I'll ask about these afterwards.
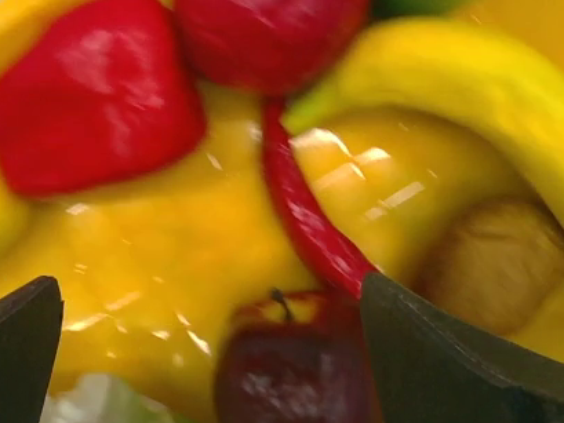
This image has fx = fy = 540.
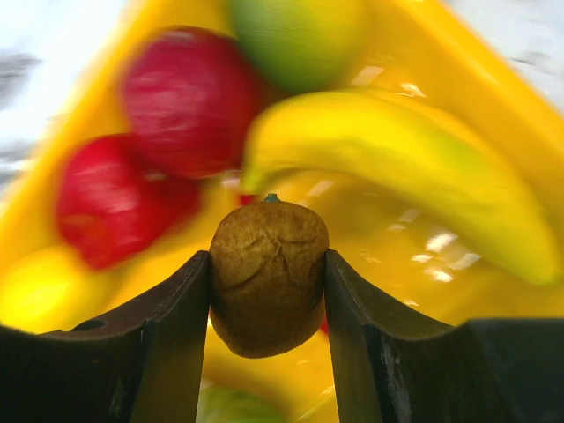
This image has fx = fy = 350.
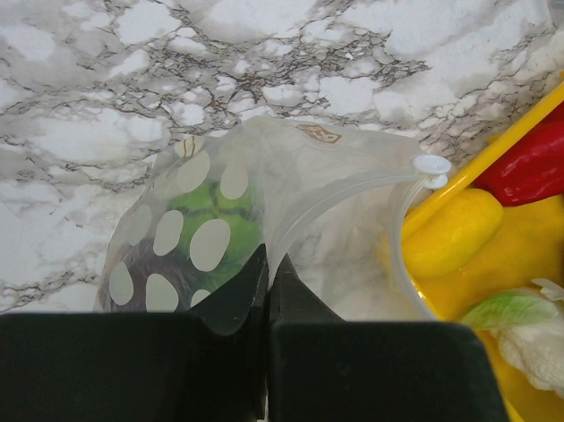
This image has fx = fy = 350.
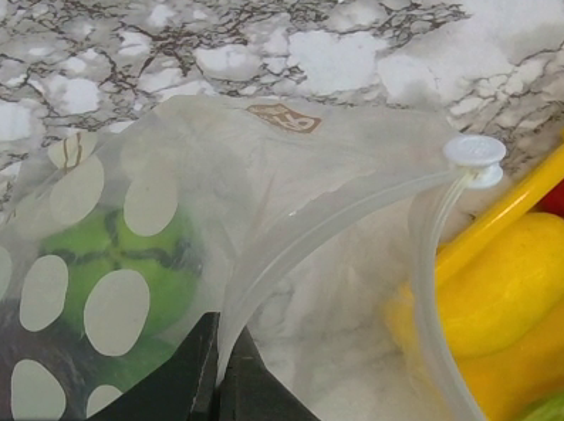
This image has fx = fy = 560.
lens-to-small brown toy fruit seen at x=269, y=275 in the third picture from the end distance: 12.3 centimeters
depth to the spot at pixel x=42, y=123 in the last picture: 31.5 centimeters
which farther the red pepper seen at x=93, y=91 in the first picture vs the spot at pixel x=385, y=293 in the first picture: the red pepper seen at x=93, y=91 in the first picture
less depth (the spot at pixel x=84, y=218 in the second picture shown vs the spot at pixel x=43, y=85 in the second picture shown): the spot at pixel x=84, y=218 in the second picture shown
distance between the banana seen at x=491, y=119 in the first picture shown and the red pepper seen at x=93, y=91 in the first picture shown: 14.1 centimeters
